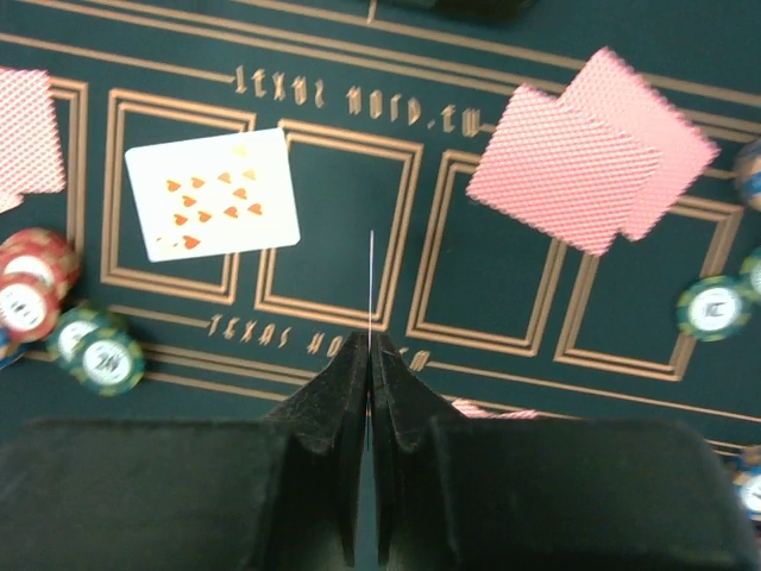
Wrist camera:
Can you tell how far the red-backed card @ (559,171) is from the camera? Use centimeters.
25.6 cm
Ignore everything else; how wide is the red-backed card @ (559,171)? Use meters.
0.087 m
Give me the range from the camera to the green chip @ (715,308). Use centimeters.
27.0 cm
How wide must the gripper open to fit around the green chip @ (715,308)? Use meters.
0.040 m
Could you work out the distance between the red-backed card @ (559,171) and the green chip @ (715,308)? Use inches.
4.9 in
